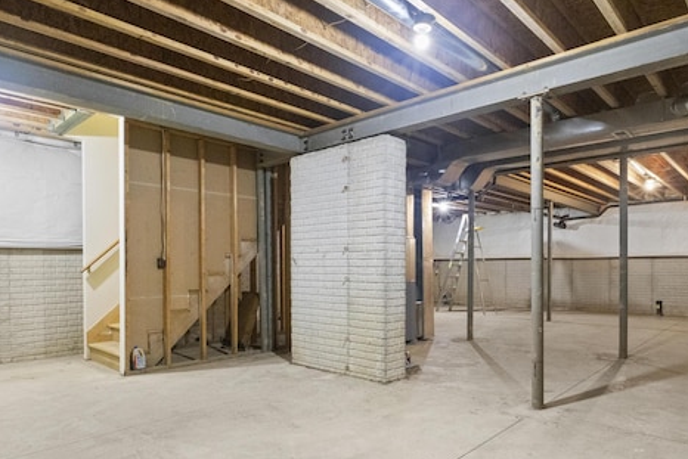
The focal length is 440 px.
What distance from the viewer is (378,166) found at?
14.1ft

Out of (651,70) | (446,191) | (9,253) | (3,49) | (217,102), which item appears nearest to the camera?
(651,70)

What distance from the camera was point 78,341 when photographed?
599cm

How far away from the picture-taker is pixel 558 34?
3.02m

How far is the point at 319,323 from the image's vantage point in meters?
4.73

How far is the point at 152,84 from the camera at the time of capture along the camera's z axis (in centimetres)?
397

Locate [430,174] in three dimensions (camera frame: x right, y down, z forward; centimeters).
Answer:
(120, -73, 605)

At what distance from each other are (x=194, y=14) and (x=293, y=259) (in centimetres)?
273

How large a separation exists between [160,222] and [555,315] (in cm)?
830

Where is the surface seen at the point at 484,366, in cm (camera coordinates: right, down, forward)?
(153, 149, 459)

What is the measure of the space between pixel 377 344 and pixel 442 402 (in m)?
0.91

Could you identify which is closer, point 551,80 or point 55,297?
point 551,80

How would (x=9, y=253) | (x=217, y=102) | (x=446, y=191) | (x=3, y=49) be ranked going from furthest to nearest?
(x=446, y=191) > (x=9, y=253) > (x=217, y=102) > (x=3, y=49)

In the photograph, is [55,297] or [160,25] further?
[55,297]

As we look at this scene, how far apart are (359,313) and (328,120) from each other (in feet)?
6.56

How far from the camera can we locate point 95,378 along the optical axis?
15.1 feet

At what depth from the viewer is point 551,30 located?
9.57ft

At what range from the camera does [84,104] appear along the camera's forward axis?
3888mm

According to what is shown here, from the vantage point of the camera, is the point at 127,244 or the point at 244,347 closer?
the point at 127,244

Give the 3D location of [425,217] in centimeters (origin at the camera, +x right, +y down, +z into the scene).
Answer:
(128, -17, 678)

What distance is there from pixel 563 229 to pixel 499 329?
4.79 m

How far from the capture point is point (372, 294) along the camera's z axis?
13.8 ft

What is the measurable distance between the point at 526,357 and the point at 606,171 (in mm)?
4028
